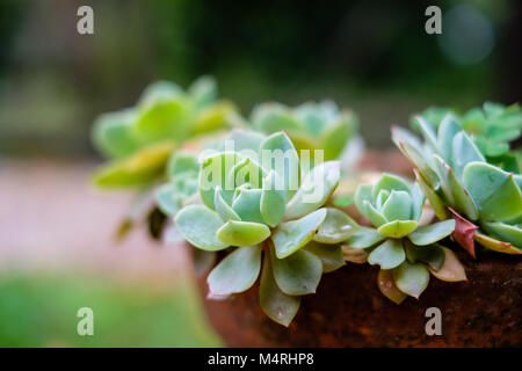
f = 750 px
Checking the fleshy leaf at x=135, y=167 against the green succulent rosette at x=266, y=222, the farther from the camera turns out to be the fleshy leaf.
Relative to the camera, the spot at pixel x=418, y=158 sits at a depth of 341 mm.
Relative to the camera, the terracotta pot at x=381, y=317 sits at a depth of 346 mm.
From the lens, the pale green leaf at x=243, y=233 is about 326 mm away.
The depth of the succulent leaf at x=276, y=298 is 342 mm.
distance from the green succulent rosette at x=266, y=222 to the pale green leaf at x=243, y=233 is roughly 14 mm
